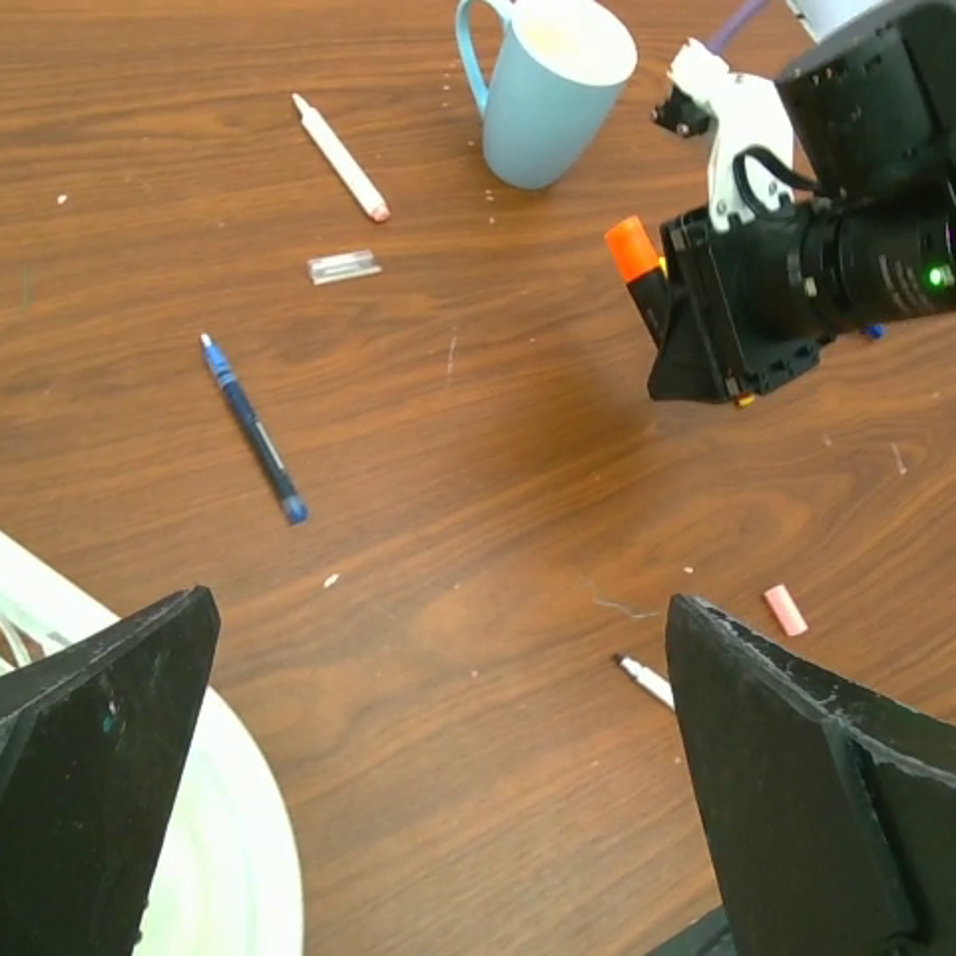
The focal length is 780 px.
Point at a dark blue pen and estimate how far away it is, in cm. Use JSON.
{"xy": [218, 363], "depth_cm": 42.2}
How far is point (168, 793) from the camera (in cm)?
12.5
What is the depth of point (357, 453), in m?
0.434
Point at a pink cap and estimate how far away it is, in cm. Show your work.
Position in the image: (779, 598)
Opposite edges: (773, 587), (799, 634)
Size in the image = sqrt((799 - 773)^2 + (634 - 587)^2) = 54 px
Actual size ≈ 3.1 cm
Depth = focal length * actual size / size in the image = 780 * 3.1 / 54 = 44.8 cm
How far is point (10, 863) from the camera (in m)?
0.082
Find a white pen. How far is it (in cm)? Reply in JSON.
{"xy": [337, 154], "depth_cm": 51.0}
